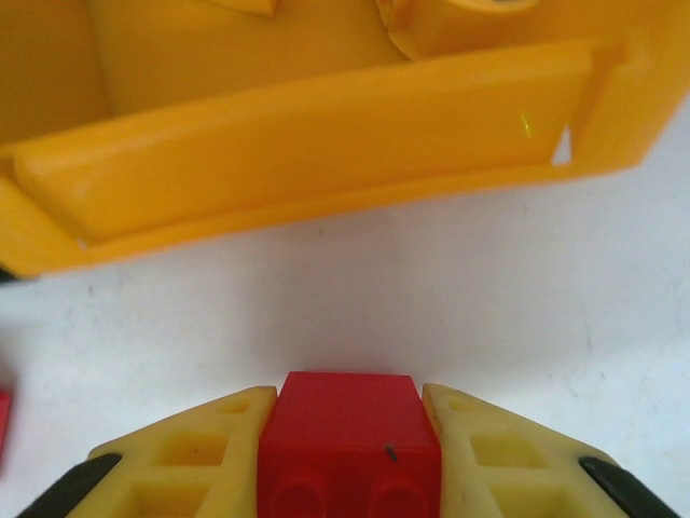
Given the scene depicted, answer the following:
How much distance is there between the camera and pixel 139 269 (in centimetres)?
11.2

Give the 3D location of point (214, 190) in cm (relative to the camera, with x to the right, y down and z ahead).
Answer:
(-2.2, -1.2, 7.2)

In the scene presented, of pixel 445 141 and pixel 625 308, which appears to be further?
pixel 625 308

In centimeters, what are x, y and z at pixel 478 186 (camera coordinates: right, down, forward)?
(2.5, -1.4, 7.9)

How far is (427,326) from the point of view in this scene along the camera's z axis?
0.112 meters

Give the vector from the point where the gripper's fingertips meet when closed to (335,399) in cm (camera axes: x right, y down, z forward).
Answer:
(-0.3, -0.4, -0.4)

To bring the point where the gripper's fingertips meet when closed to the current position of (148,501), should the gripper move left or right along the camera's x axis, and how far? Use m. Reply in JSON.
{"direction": "left", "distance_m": 0.027}

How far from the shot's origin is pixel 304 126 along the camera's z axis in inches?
2.58

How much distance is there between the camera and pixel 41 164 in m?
0.063

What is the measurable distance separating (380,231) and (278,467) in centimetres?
6.2

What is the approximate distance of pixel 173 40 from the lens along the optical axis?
0.342 feet

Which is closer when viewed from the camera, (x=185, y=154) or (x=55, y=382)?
(x=185, y=154)

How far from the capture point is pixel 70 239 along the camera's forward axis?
74mm

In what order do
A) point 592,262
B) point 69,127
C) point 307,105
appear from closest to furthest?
point 307,105, point 69,127, point 592,262

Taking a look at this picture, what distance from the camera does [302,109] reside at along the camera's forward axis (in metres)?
0.064

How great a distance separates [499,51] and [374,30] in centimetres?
5.0

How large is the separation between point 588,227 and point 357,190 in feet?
0.227

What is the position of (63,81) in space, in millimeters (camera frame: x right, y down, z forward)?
(-57, -36, 86)

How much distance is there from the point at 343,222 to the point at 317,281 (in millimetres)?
17

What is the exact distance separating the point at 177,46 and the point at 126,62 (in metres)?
0.013

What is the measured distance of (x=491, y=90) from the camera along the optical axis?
0.213ft

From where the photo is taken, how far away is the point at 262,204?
0.076m

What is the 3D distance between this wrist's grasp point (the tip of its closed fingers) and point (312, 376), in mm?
15

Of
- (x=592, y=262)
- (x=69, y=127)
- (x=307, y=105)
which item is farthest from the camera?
(x=592, y=262)

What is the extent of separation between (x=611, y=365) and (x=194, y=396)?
0.369ft

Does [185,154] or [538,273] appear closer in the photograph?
[185,154]

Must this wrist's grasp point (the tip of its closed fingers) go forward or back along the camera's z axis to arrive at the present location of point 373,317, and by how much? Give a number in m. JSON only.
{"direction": "forward", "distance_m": 0.018}
